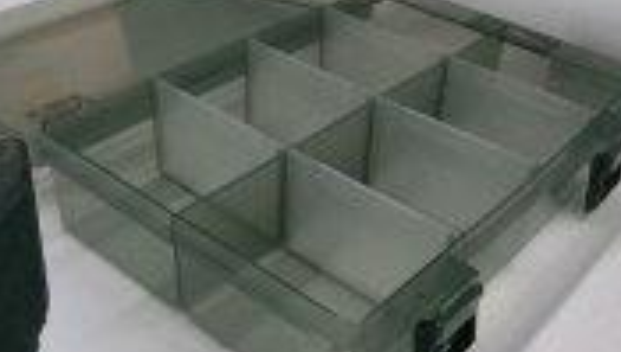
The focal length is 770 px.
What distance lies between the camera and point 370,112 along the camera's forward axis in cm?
27.7

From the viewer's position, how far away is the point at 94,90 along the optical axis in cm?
34.7

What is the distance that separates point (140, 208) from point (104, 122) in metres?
0.055

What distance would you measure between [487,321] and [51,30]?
265 mm

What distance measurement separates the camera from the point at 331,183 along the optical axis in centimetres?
23.7

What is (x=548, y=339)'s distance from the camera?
242mm

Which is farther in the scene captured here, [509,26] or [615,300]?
[509,26]

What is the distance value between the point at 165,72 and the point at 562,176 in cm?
14.4

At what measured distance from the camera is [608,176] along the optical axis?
11.55 inches

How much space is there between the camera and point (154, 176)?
0.292 m

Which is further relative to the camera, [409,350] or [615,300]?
[615,300]

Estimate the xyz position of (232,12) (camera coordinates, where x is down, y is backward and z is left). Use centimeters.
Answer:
(-8.9, -42.8, 4.3)

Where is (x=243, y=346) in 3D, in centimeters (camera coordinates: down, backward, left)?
(5.0, -22.3, 2.0)

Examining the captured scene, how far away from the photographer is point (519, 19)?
456 millimetres

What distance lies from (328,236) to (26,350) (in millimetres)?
166

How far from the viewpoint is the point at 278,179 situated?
0.811ft

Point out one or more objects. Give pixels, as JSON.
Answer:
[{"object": "box", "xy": [335, 172]}]

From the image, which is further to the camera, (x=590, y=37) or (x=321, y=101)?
(x=590, y=37)
